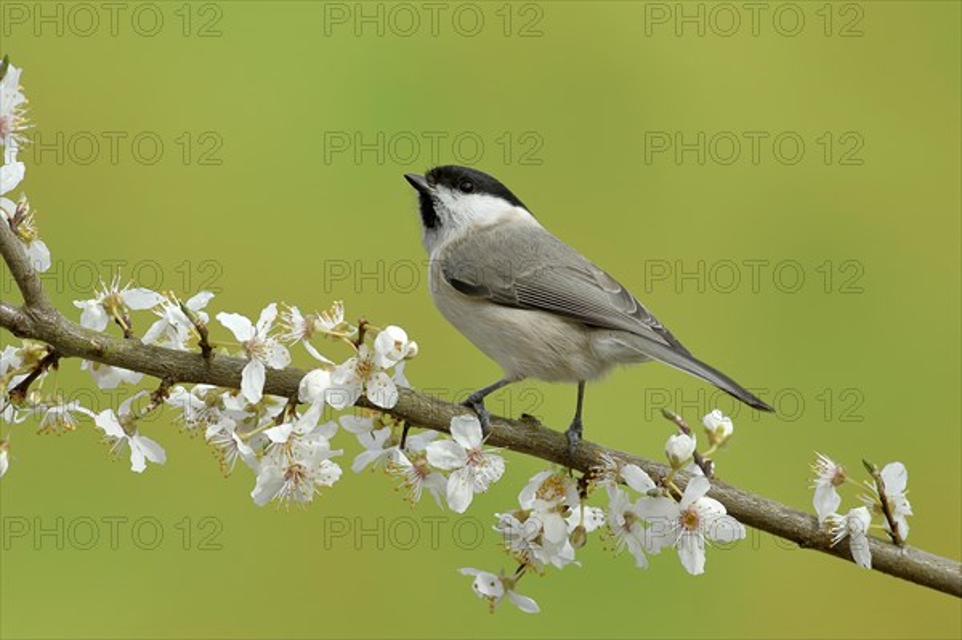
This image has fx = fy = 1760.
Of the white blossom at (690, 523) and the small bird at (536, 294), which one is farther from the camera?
The small bird
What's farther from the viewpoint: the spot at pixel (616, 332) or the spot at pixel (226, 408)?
The spot at pixel (616, 332)
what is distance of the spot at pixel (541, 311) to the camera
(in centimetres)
51.6 cm
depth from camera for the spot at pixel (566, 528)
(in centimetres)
42.4 cm
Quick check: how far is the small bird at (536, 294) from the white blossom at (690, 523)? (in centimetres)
12.9 cm
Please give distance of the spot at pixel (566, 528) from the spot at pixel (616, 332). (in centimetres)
9.2 cm
